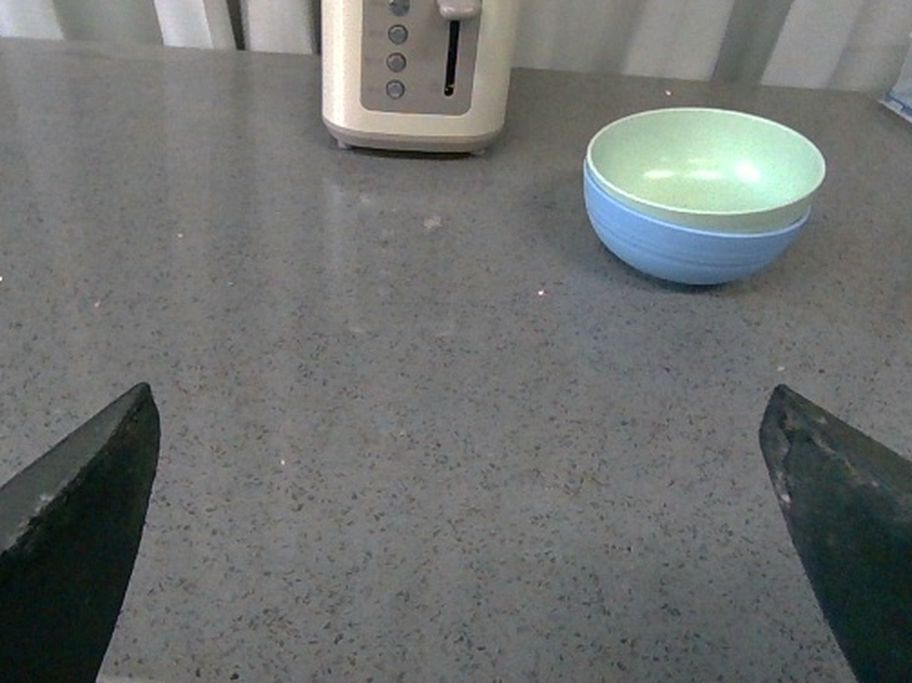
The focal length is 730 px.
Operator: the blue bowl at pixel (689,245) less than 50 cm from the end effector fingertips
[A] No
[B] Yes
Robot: B
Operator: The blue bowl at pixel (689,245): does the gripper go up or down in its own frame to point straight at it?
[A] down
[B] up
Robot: A
